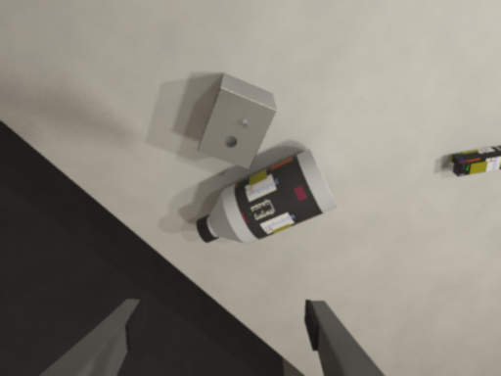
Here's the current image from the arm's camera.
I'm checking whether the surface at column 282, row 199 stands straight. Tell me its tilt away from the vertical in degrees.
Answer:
61
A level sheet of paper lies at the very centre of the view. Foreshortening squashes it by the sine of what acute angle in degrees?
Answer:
57
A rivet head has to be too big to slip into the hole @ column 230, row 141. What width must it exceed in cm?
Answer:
1.2
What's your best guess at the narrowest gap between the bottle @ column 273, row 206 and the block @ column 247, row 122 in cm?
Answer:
2.1
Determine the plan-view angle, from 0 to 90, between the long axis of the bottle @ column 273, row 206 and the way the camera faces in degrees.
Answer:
63
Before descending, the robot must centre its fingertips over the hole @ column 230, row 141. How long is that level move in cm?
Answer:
1.0
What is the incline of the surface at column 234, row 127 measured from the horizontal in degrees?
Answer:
0
